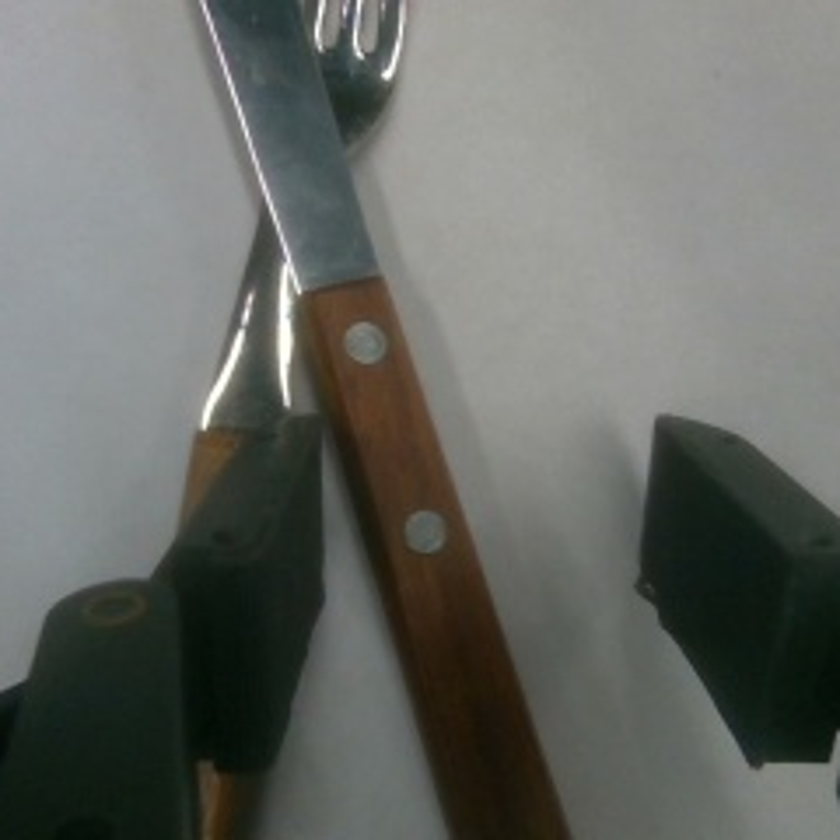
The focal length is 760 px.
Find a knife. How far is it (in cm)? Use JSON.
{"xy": [495, 789], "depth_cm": 8.7}
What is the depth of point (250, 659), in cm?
6.8
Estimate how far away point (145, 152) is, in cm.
12.4
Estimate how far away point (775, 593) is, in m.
0.07
